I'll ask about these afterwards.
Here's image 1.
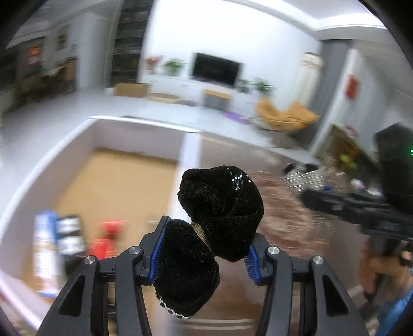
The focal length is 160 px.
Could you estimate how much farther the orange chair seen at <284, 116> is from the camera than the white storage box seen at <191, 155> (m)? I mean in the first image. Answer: 1.57 m
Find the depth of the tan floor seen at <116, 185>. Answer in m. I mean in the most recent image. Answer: 0.34 m
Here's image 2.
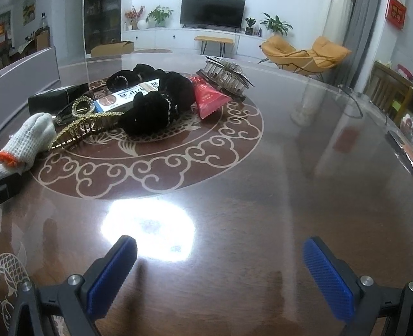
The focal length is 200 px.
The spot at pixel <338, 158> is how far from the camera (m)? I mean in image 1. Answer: 1.91 m
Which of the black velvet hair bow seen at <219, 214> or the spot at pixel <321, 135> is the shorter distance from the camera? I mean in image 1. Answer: the black velvet hair bow seen at <219, 214>
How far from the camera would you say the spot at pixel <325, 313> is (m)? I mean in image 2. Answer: 0.09 m
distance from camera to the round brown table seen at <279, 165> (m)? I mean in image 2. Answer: 0.19 m
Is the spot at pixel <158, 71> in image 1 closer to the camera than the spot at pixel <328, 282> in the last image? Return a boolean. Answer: false
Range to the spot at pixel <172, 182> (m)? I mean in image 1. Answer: 0.39 m
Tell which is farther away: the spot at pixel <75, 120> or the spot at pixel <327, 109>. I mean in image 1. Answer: the spot at pixel <327, 109>
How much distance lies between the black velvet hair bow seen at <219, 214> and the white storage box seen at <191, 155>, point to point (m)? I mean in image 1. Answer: 0.23 m
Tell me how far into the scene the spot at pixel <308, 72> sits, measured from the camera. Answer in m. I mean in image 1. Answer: 2.08 m
